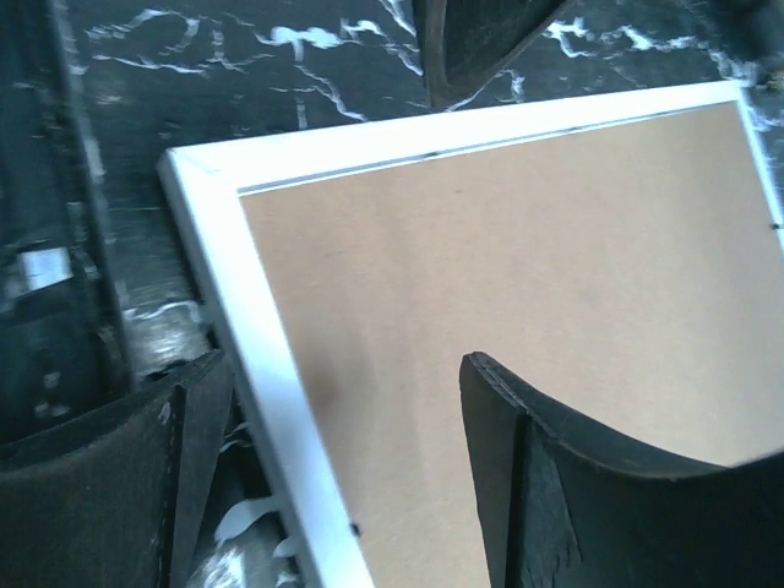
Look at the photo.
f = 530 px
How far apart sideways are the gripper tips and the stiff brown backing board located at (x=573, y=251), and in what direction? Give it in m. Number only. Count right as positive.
0.11
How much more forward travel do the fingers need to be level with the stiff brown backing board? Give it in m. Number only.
0.11
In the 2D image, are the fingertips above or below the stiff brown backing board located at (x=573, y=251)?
below
